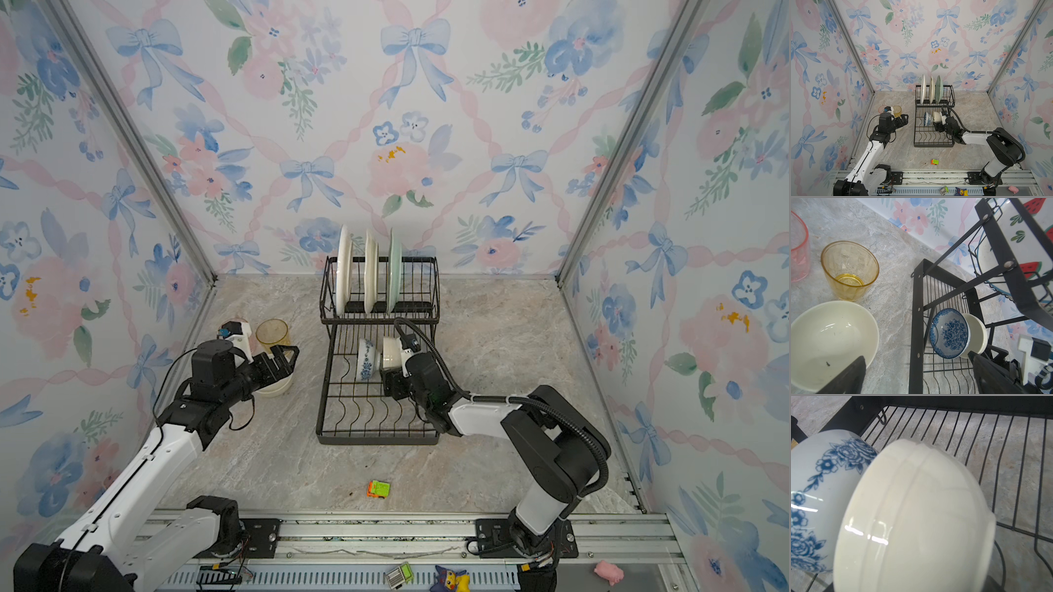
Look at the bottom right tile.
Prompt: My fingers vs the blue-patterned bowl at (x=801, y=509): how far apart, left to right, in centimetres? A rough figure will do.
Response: Left by 6 cm

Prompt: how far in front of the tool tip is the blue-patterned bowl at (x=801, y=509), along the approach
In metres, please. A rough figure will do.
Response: Approximately 0.02 m

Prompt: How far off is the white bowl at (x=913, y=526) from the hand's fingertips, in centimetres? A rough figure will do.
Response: Approximately 5 cm

